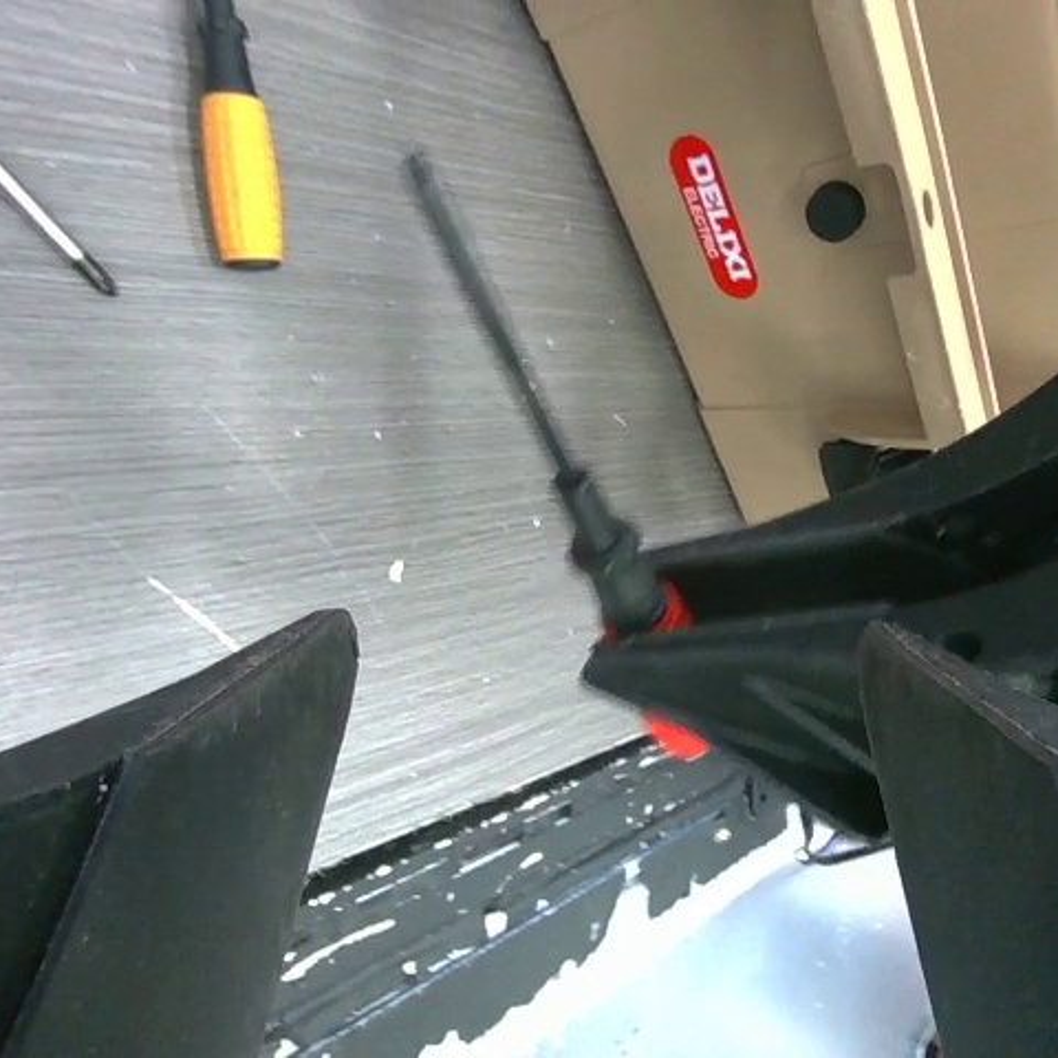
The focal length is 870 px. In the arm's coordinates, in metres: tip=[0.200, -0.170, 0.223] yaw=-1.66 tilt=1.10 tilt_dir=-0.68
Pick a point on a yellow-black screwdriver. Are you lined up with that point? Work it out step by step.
Yellow-black screwdriver: at (236, 142)
Going straight down, the gripper lands at: (150, 558)
Offset right in the image: about 0.019 m
Offset up in the image: about 0.136 m
Image right, in the arm's axes = (cos(yaw), sin(yaw)) = (cos(-1.66), sin(-1.66)) = (-0.089, -0.996)
Image up, in the arm's axes = (-sin(yaw), cos(yaw)) = (0.996, -0.089)
Move = offset right * image right + offset up * image up = 0.019 * (-0.089, -0.996) + 0.136 * (0.996, -0.089) = (0.134, -0.031) m
New position = tip + move = (0.200, -0.170) + (0.134, -0.031) = (0.334, -0.201) m
Length of the move = sqrt(0.134^2 + (-0.031)^2) = 0.138 m
Lined up (within 0.02 m)? 0.138 >= 0.02, so no
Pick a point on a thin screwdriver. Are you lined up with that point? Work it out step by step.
Thin screwdriver: at (104, 281)
Going straight down, the gripper lands at: (150, 558)
Offset right in the image: about -0.015 m
Offset up in the image: about 0.088 m
Image right, in the arm's axes = (cos(yaw), sin(yaw)) = (cos(-1.66), sin(-1.66)) = (-0.089, -0.996)
Image up, in the arm's axes = (-sin(yaw), cos(yaw)) = (0.996, -0.089)
Move = offset right * image right + offset up * image up = -0.015 * (-0.089, -0.996) + 0.088 * (0.996, -0.089) = (0.089, 0.007) m
New position = tip + move = (0.200, -0.170) + (0.089, 0.007) = (0.289, -0.163) m
Length of the move = sqrt(0.089^2 + 0.007^2) = 0.089 m
Lined up (within 0.02 m)? 0.089 >= 0.02, so no
